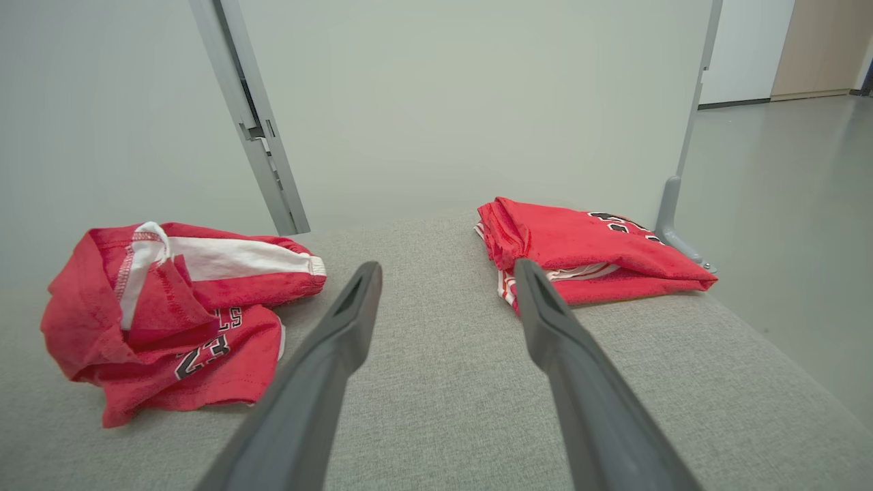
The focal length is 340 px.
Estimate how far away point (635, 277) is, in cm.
31.7
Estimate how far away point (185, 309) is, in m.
0.233
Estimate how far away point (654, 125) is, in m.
0.815
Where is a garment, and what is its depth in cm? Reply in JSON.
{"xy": [161, 329], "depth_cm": 22.9}
